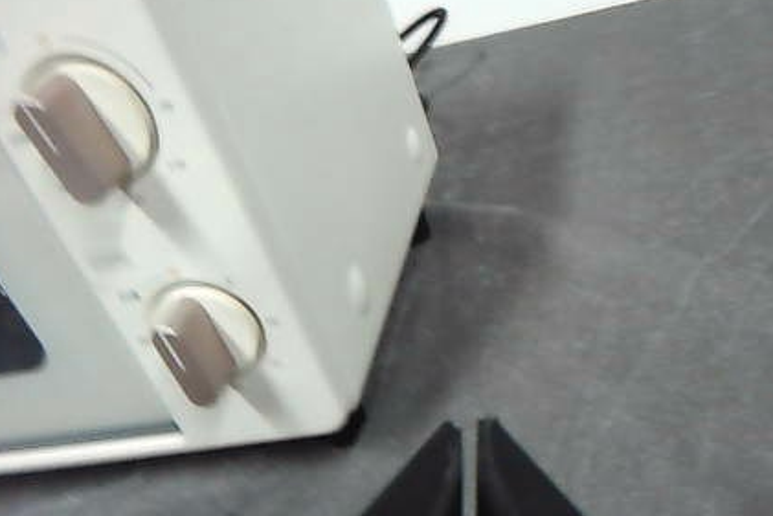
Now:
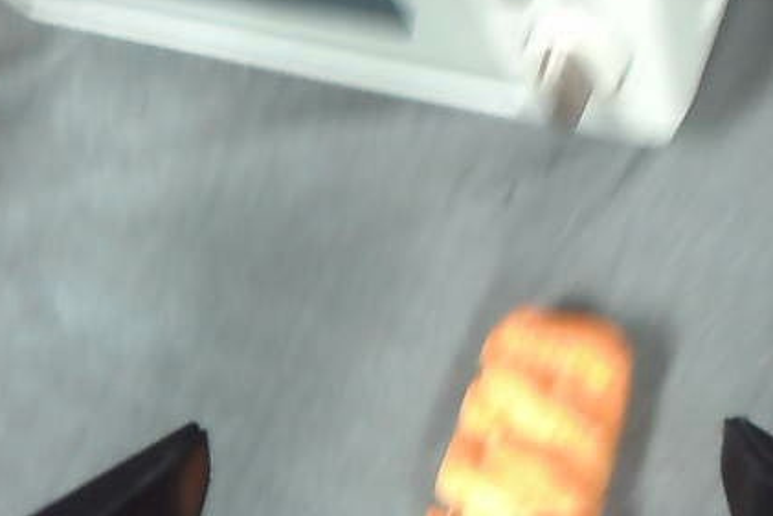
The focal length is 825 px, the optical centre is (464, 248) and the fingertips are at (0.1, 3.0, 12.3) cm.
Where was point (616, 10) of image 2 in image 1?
[214, 239]
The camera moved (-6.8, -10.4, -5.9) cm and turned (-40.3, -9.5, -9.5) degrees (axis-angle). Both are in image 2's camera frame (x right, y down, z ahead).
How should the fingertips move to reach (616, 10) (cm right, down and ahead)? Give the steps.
Same point in image 1: (214, 239)
Lens distortion: small
With the camera's turn undone = (214, 239) rotated by (40.3, 9.5, 9.5) degrees = (371, -498)
Parallax in y = -498 - 10 = -508 px
Pixels from centre = -498 - 248 = -746 px
Depth = (focal length * move down - pixels from centre * move ahead) / parallax = (825 * (-10.4) - (-746) * (-5.9)) / (-508) = (-8580 - 4401.4) / (-508) = -12981.4 / (-508) = 25.6 cm
Right of the camera = (x - centre x) * depth / focal length = (616 - 464) * 25.6 / 825 = 4.7 cm
Down from the camera = (y - centre y) * depth / focal length = (10 - 248) * 25.6 / 825 = -7.4 cm
Offset = (right, down, depth) - fingertips = (4.7, -7.4, 25.6) - (0.1, 3.0, 12.3) = (4.6, -10.4, 13.3) cm
If I closed now, would that point be between the fingertips? no
